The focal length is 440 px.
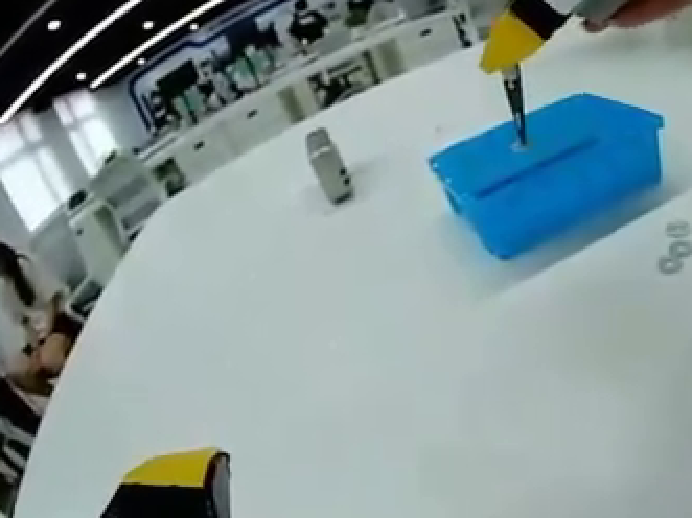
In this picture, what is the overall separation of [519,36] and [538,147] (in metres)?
0.20

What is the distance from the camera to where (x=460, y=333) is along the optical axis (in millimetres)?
264

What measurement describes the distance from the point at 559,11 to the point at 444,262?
207mm

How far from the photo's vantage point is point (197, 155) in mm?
2672

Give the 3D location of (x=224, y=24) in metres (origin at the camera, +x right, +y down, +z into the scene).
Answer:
(-1.706, -2.840, 4.859)

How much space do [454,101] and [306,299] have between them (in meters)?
0.46

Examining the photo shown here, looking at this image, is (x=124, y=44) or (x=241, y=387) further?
(x=124, y=44)

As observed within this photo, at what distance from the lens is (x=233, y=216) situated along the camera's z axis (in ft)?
2.30

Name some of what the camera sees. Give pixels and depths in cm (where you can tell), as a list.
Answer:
- tweezers (517, 111): 24.5 cm
- container (544, 170)

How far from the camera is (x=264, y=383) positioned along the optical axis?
1.056 ft

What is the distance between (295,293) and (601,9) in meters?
0.33

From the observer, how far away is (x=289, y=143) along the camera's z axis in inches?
37.47

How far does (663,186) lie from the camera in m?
0.27

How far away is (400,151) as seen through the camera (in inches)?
22.77

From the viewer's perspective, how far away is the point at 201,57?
16.512 ft

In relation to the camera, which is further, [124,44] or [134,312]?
[124,44]

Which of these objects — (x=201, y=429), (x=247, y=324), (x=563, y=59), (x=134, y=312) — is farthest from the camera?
(x=563, y=59)

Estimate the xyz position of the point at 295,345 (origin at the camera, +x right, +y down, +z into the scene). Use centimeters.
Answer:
(-4.1, 6.6, 34.0)
